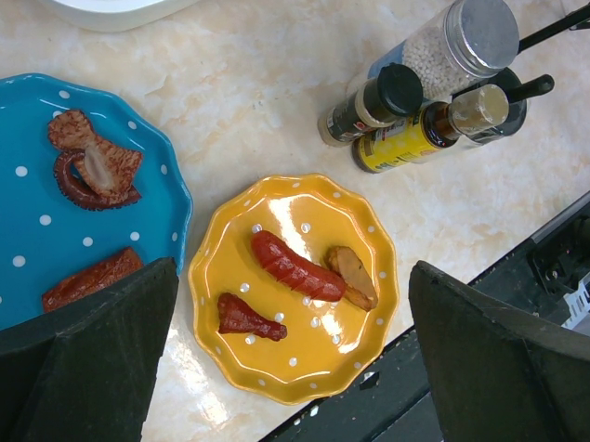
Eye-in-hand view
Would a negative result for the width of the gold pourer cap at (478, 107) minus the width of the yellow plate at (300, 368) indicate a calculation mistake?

no

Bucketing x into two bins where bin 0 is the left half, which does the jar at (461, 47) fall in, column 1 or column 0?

column 1

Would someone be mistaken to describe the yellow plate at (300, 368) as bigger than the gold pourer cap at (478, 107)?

no

